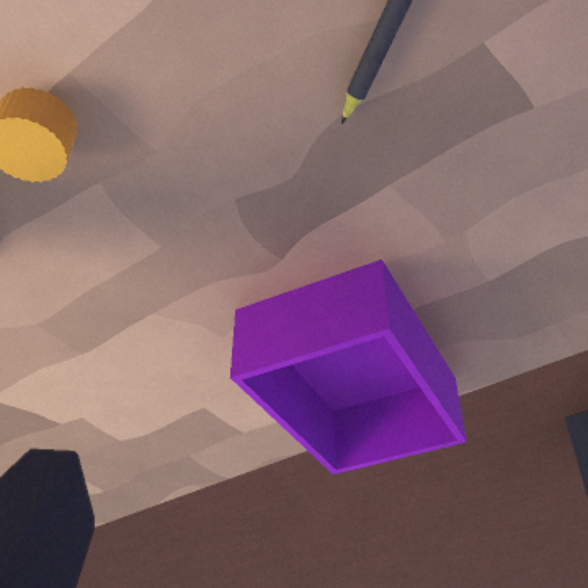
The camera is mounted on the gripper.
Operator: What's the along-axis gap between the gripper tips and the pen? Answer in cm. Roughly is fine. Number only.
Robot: 26
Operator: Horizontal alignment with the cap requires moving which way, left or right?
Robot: left
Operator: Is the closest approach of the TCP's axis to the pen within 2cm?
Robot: yep
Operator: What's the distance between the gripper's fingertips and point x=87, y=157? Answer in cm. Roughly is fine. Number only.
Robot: 32
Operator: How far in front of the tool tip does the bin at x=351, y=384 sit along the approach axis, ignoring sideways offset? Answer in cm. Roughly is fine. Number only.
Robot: 33
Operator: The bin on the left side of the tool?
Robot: yep
